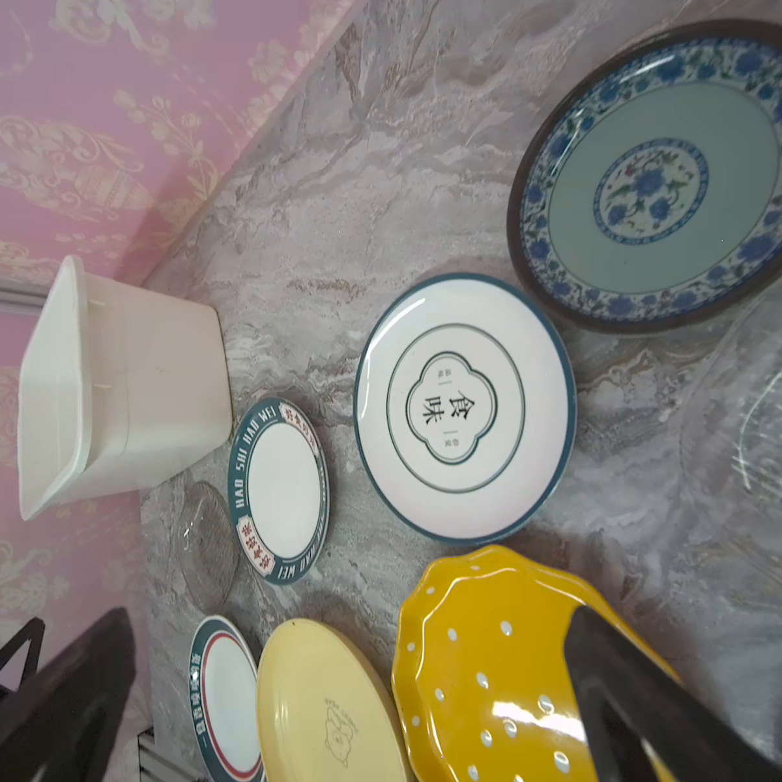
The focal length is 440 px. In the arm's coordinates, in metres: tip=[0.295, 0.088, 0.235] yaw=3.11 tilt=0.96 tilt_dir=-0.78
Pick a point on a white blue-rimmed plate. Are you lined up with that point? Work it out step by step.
White blue-rimmed plate: pixel (466, 397)
Where the gripper would land if lowered vertically: (631, 510)
Error right in the image ≈ -0.098 m
Error up in the image ≈ 0.066 m
Image right, in the arm's axes = (cos(yaw), sin(yaw)) = (cos(3.11), sin(3.11)) = (-1.000, 0.032)
Image up, in the arm's axes = (-sin(yaw), cos(yaw)) = (-0.032, -1.000)
Move = error right · image right + error up · image up = -0.098 · (-1.000, 0.032) + 0.066 · (-0.032, -1.000) = (0.096, -0.069) m
New position = tip + move = (0.295, 0.088) + (0.096, -0.069) = (0.391, 0.019) m
Length of the move = √(0.096² + (-0.069)²) = 0.118 m
Lined up (within 0.02 m)? 0.118 ≥ 0.02, so no
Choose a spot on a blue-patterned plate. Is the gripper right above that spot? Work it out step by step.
Blue-patterned plate: pixel (683, 169)
Where the gripper would land if lowered vertically: (631, 510)
Error right in the image ≈ 0.039 m
Error up in the image ≈ 0.171 m
Image right, in the arm's axes = (cos(yaw), sin(yaw)) = (cos(3.11), sin(3.11)) = (-1.000, 0.032)
Image up, in the arm's axes = (-sin(yaw), cos(yaw)) = (-0.032, -1.000)
Move = error right · image right + error up · image up = 0.039 · (-1.000, 0.032) + 0.171 · (-0.032, -1.000) = (-0.044, -0.170) m
New position = tip + move = (0.295, 0.088) + (-0.044, -0.170) = (0.251, -0.082) m
Length of the move = √((-0.044)² + (-0.170)²) = 0.176 m
Lined up (within 0.02 m)? 0.176 ≥ 0.02, so no
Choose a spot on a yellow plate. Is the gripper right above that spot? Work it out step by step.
Yellow plate: pixel (327, 726)
Where the gripper would land if lowered vertically: (631, 510)
Error right in the image ≈ -0.264 m
Error up in the image ≈ -0.213 m
Image right, in the arm's axes = (cos(yaw), sin(yaw)) = (cos(3.11), sin(3.11)) = (-1.000, 0.032)
Image up, in the arm's axes = (-sin(yaw), cos(yaw)) = (-0.032, -1.000)
Move = error right · image right + error up · image up = -0.264 · (-1.000, 0.032) + (-0.213) · (-0.032, -1.000) = (0.271, 0.205) m
New position = tip + move = (0.295, 0.088) + (0.271, 0.205) = (0.566, 0.293) m
Length of the move = √(0.271² + 0.205²) = 0.340 m
Lined up (within 0.02 m)? 0.340 ≥ 0.02, so no
